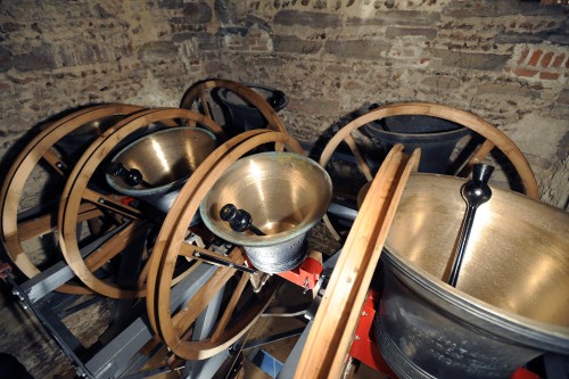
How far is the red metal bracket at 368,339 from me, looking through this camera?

1805 mm

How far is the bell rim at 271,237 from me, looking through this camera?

1620 mm

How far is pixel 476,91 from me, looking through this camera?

2662 mm

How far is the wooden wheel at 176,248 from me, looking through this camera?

1637 mm

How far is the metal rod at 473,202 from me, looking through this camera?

1529 mm

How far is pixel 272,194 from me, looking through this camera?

2106 mm

